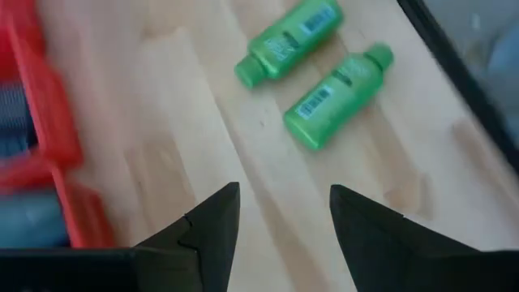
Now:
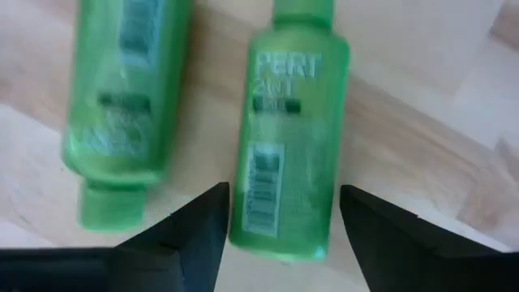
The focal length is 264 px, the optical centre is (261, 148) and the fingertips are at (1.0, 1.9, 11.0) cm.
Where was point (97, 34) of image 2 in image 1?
[299, 14]
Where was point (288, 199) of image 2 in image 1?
[321, 110]
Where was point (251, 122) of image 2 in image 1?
[330, 78]
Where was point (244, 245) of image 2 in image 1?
[291, 116]
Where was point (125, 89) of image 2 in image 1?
[295, 36]
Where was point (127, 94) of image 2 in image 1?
[294, 38]
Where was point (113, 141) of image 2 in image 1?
[275, 49]
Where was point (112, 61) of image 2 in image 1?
[298, 25]
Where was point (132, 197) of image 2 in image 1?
[261, 72]
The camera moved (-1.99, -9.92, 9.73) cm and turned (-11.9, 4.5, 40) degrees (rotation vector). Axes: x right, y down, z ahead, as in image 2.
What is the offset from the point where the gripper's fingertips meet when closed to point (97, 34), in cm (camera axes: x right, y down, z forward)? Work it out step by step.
In image 1: (299, 14)
Lens distortion: small
Without the rotation = (299, 14) rotated by (11.9, -4.5, -40) degrees = (154, -45)
Parallax in y = -45 - 34 = -79 px
Pixels from centre = -45 - 148 = -193 px
Depth = (focal length * move down - pixels from centre * move ahead) / parallax = (264 * (-9.92) - (-193) * 9.73) / (-79) = (-2618.88 - (-1877.89)) / (-79) = -740.99 / (-79) = 9.4 cm
Right of the camera = (x - centre x) * depth / focal length = (97 - 261) * 9.4 / 264 = -5.8 cm
Down from the camera = (y - centre y) * depth / focal length = (34 - 148) * 9.4 / 264 = -4.1 cm
Offset = (right, down, depth) - fingertips = (-5.8, -4.1, 9.4) - (1.0, 1.9, 11.0) = (-6.8, -6.0, -1.6) cm
Would closing now pinch that exact spot? no
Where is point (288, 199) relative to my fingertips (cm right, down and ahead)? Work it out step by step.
In image 1: (321, 110)
Lens distortion: small
Without the rotation = (321, 110) rotated by (11.9, -4.5, -40) degrees = (245, 31)
Parallax in y = 31 - 199 = -168 px
Pixels from centre = 31 - 148 = -117 px
Depth = (focal length * move down - pixels from centre * move ahead) / parallax = (264 * (-9.92) - (-117) * 9.73) / (-168) = (-2618.88 - (-1138.41)) / (-168) = -1480.47 / (-168) = 8.8 cm
Right of the camera = (x - centre x) * depth / focal length = (288 - 261) * 8.8 / 264 = 0.9 cm
Down from the camera = (y - centre y) * depth / focal length = (199 - 148) * 8.8 / 264 = 1.7 cm
Offset = (right, down, depth) - fingertips = (0.9, 1.7, 8.8) - (1.0, 1.9, 11.0) = (-0.1, -0.2, -2.2) cm
Would closing now pinch that exact spot? yes
